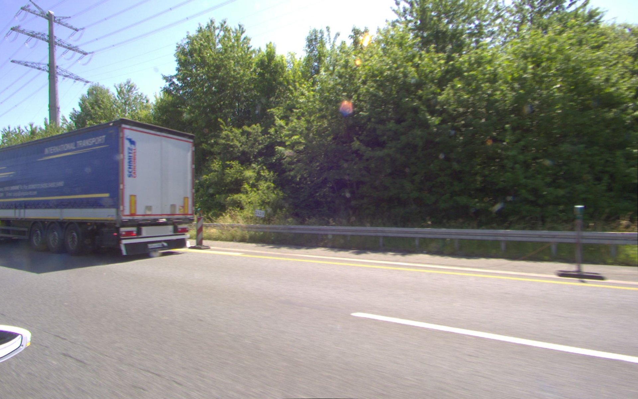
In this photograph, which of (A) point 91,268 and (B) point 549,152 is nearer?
(A) point 91,268

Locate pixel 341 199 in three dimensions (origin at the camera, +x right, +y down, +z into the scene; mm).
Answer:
(1152, -289, 17295)

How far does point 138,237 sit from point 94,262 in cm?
134

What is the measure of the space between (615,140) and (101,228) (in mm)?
18034

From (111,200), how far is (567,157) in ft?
48.6

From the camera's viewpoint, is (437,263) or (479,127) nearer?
(437,263)

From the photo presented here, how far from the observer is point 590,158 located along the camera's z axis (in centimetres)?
1114

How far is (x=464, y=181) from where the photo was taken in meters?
16.4

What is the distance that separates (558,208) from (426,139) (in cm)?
521

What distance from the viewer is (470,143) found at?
12.6 metres

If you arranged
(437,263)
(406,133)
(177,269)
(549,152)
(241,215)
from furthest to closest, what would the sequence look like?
1. (241,215)
2. (406,133)
3. (549,152)
4. (437,263)
5. (177,269)

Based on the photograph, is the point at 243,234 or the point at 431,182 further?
the point at 431,182

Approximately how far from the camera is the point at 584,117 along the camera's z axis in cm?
1139

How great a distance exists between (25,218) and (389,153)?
14632 mm

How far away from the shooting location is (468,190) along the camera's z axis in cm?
1420

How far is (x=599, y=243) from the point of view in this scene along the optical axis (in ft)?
29.4

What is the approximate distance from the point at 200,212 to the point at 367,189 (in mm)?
7671

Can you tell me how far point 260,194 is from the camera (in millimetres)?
17421

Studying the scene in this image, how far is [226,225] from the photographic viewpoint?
16230 mm

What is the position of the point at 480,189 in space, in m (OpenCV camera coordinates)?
(6.49, -0.65, 13.14)

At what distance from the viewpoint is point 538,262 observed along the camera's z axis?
29.6 ft

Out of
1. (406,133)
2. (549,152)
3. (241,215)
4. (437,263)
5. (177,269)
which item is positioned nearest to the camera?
(177,269)

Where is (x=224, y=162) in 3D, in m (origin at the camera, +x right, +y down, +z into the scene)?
(-5.95, -2.58, 20.53)
